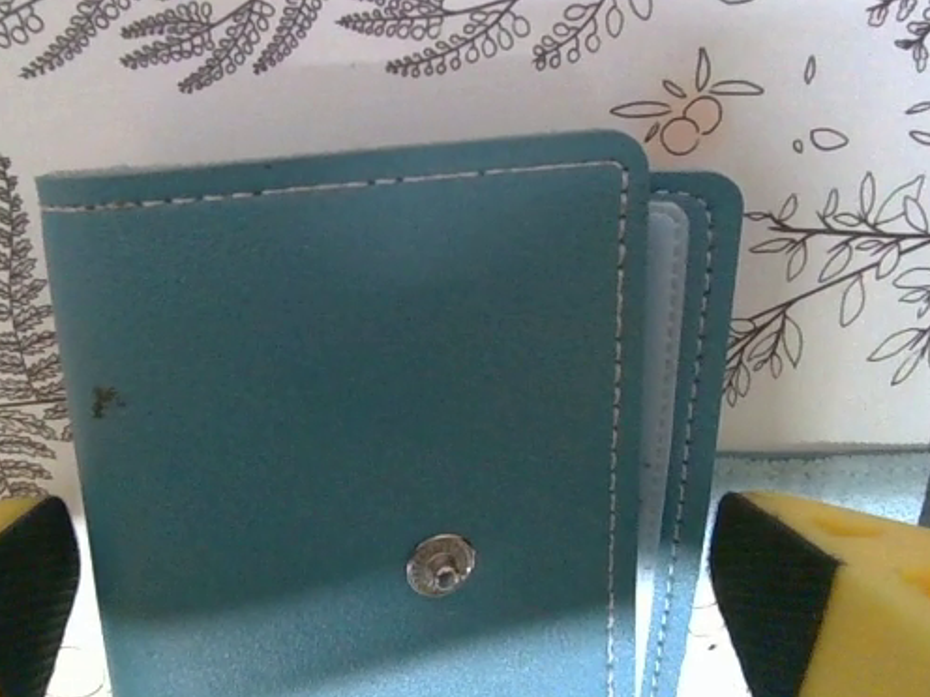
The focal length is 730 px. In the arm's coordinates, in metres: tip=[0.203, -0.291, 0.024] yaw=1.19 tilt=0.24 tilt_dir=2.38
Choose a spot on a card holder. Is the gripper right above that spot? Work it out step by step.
Card holder: at (334, 375)
Where the gripper would land: (393, 528)
Error right in the image: about -0.007 m
Error up in the image: about 0.024 m
Image right, in the arm's axes = (cos(yaw), sin(yaw)) = (cos(1.19), sin(1.19)) = (0.372, 0.928)
Image up, in the arm's axes = (-sin(yaw), cos(yaw)) = (-0.928, 0.372)
Move = error right * image right + error up * image up = -0.007 * (0.372, 0.928) + 0.024 * (-0.928, 0.372) = (-0.025, 0.002) m
New position = tip + move = (0.203, -0.291) + (-0.025, 0.002) = (0.178, -0.289) m
Distance to move = sqrt((-0.025)^2 + 0.002^2) = 0.025 m
Lined up (within 0.02 m)? 0.025 >= 0.02, so no
